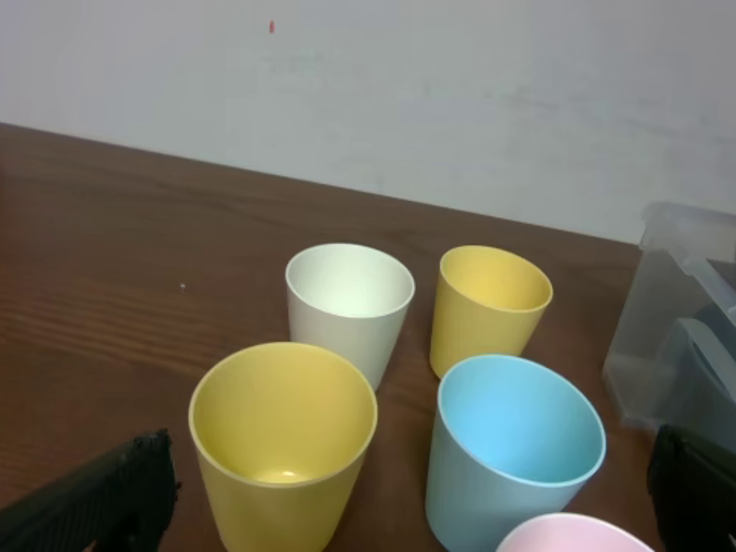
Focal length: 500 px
Q1. I wonder if the spot at (644, 164) is further away from the camera than the spot at (335, 500). True or false?
A1. true

Q2. By how much does the camera's distance to the spot at (169, 370) exceed its distance to the spot at (511, 399) in centimeters? Use a full sentence.
A2. The distance from the camera to the spot at (169, 370) exceeds that to the spot at (511, 399) by 7.0 centimetres.

Q3. How much distance separates the camera from the spot at (177, 298) in centimeters? Use a full sentence.
A3. The spot at (177, 298) has a depth from the camera of 39.6 centimetres.

Q4. what is distance of the spot at (175, 230) to the camera
Give it in centimeters. Use a full sentence.
A4. Relative to the camera, the spot at (175, 230) sits at a depth of 48.0 centimetres.

Q5. i need the depth for the spot at (566, 98)
Give it in centimeters. Use a full sentence.
A5. The estimated depth of the spot at (566, 98) from the camera is 50.5 centimetres.

